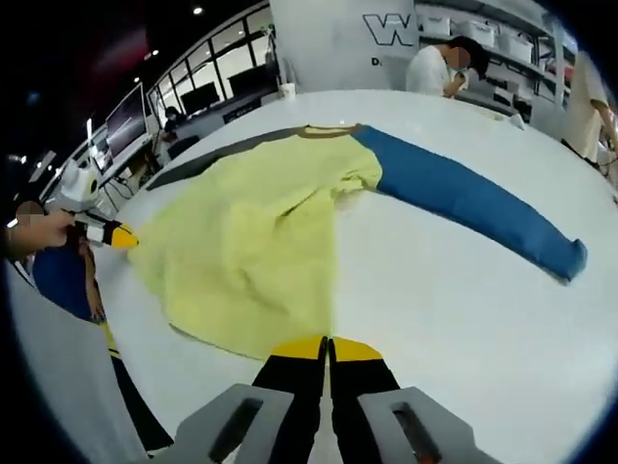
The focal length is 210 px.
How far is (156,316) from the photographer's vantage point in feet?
0.495

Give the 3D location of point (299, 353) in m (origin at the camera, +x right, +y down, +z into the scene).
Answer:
(-0.005, 0.054, 0.081)

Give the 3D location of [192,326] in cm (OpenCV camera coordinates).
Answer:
(-10.4, 8.1, 14.7)

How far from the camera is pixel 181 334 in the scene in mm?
147

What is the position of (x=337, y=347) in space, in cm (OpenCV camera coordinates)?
(1.3, 5.4, 8.7)

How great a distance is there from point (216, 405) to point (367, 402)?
0.049 metres

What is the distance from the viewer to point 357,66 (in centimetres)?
75.3

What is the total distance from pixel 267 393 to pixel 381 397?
1.55 inches

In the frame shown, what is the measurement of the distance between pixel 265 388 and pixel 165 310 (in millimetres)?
158

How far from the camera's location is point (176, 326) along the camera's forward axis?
146 mm

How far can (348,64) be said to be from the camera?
0.745m

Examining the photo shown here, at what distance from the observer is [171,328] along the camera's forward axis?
14.8cm

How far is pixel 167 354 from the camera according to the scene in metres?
0.131

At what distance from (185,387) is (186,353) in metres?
0.032

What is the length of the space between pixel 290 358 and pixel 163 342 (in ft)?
0.489

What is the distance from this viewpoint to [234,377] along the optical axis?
133mm

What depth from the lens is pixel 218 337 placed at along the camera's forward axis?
14.4cm

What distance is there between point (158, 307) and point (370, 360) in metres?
0.196
